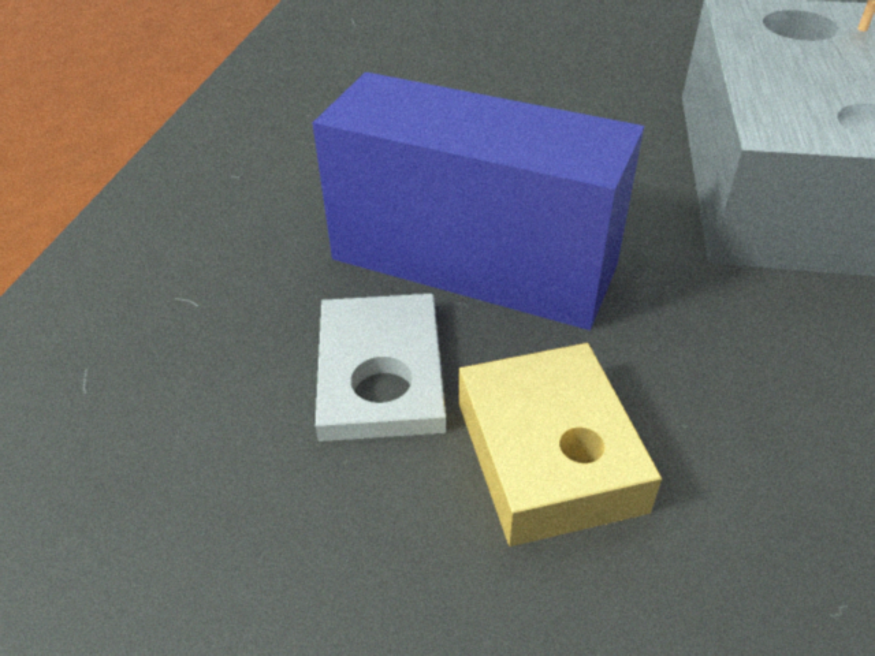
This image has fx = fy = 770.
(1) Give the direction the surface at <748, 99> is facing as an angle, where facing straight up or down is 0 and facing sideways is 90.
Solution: ~0°
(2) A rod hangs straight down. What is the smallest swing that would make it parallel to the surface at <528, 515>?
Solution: ~1°
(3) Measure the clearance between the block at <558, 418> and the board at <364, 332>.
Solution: ~0.6 cm
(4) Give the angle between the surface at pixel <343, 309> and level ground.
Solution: ~0°
